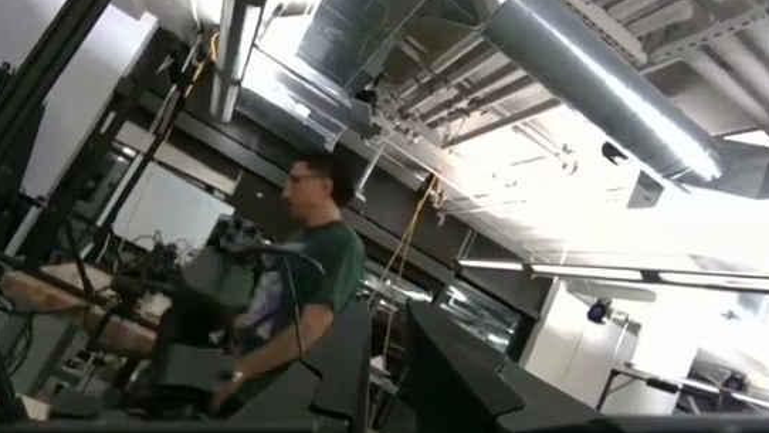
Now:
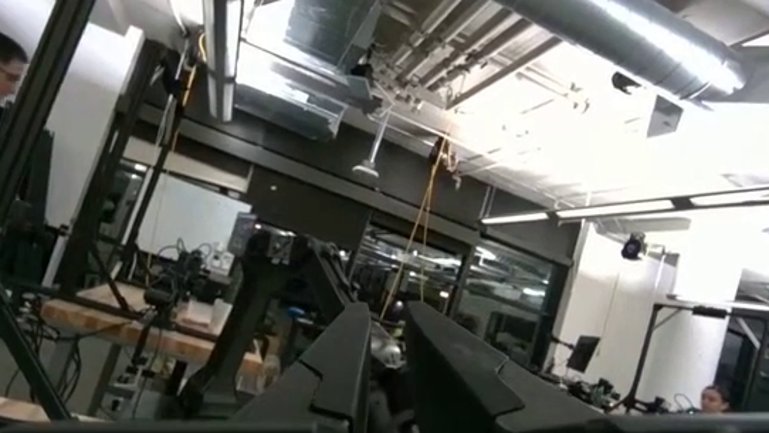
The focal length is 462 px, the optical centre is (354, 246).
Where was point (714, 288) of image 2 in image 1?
[670, 363]
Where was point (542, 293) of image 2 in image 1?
[506, 341]
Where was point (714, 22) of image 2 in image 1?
[701, 112]
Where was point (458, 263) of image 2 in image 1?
[430, 299]
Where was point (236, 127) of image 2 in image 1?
[233, 128]
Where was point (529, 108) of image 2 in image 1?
[521, 161]
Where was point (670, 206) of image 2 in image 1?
[639, 277]
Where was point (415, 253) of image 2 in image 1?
[388, 282]
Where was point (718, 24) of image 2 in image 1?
[705, 115]
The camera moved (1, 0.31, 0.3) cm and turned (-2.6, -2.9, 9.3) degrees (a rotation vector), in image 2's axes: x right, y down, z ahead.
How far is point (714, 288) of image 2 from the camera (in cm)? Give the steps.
Same point in image 1: (670, 363)
Lens distortion: small
Without the rotation = (670, 363) rotated by (2.6, 2.9, -9.3) degrees = (717, 289)
Parallax in x = 717 − 714 = 3 px, too small to triangulate
Estimated depth ≈ 423.0 cm
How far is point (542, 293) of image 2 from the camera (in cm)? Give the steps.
Same point in image 1: (506, 341)
Lens distortion: small
Without the rotation = (506, 341) rotated by (2.6, 2.9, -9.3) degrees = (543, 293)
Parallax in x = 543 − 542 = 1 px, too small to triangulate
Estimated depth ≈ 501.7 cm
